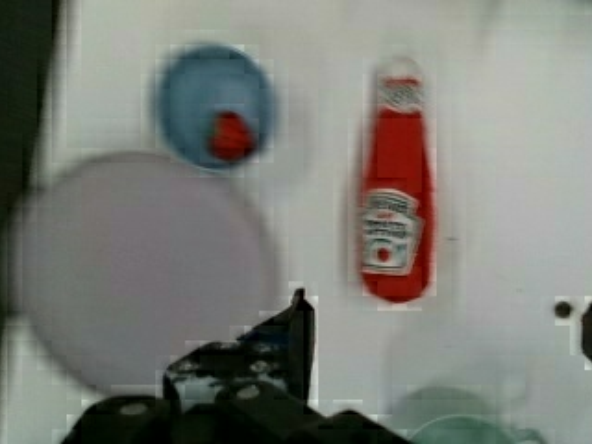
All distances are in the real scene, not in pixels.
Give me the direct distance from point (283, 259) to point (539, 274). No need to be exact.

Approximately 0.25 m

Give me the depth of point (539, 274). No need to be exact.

Approximately 0.55 m

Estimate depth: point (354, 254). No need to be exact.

Approximately 0.55 m

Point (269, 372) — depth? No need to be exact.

Approximately 0.11 m

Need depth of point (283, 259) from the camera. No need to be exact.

Approximately 0.55 m

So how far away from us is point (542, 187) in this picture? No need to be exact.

Approximately 0.55 m

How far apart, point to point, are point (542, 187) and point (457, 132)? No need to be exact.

Approximately 0.10 m

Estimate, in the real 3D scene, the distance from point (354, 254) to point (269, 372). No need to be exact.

Approximately 0.44 m

